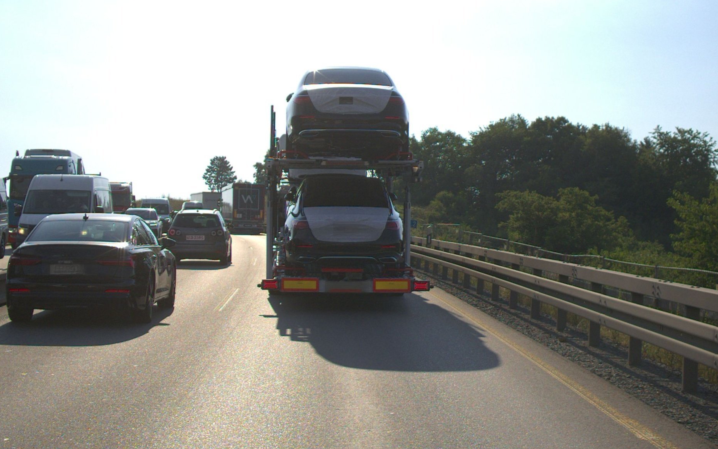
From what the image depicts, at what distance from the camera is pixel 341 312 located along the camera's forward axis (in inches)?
795

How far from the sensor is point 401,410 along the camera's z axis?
33.7ft

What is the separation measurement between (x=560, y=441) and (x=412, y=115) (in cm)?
1092

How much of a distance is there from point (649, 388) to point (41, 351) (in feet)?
20.7

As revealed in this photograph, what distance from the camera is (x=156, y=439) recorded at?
8.81 metres

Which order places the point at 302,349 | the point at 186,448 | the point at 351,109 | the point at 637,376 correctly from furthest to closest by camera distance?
1. the point at 351,109
2. the point at 302,349
3. the point at 637,376
4. the point at 186,448

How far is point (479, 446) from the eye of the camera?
875 cm

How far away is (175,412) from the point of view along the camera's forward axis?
10016 mm

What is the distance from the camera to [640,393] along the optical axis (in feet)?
38.0

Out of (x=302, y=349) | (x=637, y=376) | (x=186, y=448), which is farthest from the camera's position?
(x=302, y=349)

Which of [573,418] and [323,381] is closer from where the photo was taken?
[573,418]

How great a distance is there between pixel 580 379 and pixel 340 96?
809 cm

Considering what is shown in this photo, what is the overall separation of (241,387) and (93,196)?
26838mm

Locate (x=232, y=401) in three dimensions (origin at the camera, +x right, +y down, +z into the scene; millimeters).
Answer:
(-1013, 1410, 10605)

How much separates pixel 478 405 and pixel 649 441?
1.88 meters

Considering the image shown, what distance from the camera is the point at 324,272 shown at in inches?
824

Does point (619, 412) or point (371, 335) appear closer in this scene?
point (619, 412)

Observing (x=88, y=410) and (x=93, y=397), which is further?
(x=93, y=397)

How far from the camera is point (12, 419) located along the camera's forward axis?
9.46 meters

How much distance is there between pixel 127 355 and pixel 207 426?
4.29 meters

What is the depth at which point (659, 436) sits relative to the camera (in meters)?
9.09

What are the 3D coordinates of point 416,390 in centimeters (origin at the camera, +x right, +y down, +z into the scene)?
(50, 142, 1138)

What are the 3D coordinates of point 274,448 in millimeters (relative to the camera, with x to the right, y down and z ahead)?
(-541, 1410, 8427)
